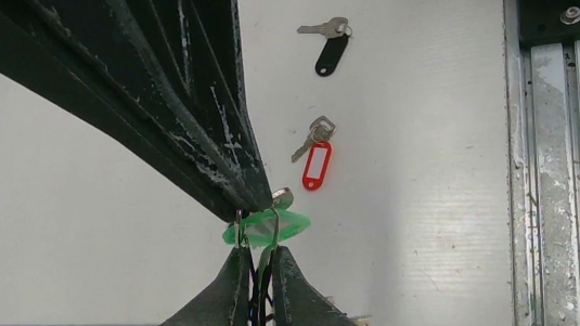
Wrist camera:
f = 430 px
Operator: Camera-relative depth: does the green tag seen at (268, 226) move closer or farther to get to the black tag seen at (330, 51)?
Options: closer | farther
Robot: farther
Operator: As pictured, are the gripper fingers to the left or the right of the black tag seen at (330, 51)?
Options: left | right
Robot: left
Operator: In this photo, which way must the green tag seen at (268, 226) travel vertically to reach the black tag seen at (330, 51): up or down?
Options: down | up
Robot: up
